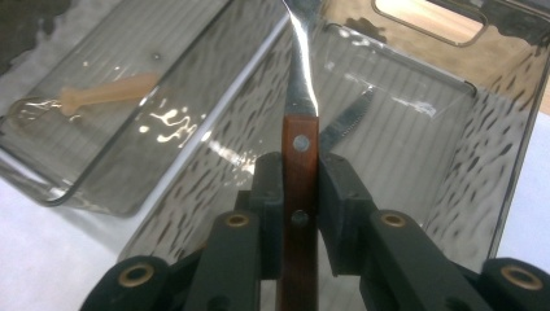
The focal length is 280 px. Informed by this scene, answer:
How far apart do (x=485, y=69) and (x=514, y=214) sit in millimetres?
119

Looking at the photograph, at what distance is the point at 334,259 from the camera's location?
0.073 metres

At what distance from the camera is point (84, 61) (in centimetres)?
25.7

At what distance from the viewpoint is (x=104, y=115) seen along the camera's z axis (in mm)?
238

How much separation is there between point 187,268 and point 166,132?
0.148m

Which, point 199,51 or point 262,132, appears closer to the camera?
point 199,51

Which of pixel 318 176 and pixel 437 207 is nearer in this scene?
pixel 318 176

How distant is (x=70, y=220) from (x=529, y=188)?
14.20 inches

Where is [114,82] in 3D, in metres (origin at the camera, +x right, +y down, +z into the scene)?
(-0.133, -0.061, 0.233)

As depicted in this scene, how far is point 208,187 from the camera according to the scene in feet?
0.625

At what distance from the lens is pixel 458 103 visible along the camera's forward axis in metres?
0.246

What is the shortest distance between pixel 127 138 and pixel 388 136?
0.194 meters

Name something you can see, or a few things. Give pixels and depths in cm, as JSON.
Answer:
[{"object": "fork", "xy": [298, 97], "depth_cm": 9.0}, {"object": "knife", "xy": [344, 122], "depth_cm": 23.7}]

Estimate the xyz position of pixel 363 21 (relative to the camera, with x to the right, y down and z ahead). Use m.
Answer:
(0.081, -0.122, 0.255)

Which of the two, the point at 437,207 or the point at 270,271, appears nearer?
the point at 270,271

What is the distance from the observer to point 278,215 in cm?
7.0

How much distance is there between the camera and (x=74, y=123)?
23.6 cm

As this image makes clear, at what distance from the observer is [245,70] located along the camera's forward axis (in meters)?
0.255
